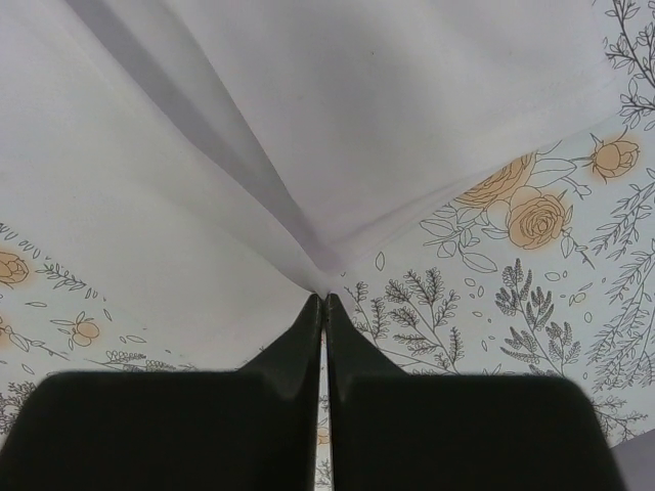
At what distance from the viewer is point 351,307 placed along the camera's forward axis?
196 millimetres

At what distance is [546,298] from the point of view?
0.668 feet

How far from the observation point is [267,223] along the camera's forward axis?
0.553 feet

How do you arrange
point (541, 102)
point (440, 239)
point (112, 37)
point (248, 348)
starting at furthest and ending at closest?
1. point (248, 348)
2. point (440, 239)
3. point (541, 102)
4. point (112, 37)

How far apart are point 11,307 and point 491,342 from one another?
236mm

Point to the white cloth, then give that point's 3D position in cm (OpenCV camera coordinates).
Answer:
(308, 133), at (-0.7, -4.4, 15.1)

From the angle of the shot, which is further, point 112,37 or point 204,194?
point 204,194

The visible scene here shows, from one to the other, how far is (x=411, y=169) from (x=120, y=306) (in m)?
0.144

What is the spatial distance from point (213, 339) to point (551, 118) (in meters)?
0.178

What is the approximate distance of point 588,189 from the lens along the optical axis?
0.572 feet

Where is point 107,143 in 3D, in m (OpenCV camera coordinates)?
(-0.081, -0.039, 0.147)

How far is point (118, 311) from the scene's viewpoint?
18.6 cm

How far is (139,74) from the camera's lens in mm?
136

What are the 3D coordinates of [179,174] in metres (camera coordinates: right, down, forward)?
(-0.057, -0.029, 0.155)

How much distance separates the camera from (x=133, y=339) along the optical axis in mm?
195

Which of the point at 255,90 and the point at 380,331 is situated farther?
the point at 380,331

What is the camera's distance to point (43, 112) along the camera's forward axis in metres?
0.140

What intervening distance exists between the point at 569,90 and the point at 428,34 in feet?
0.200
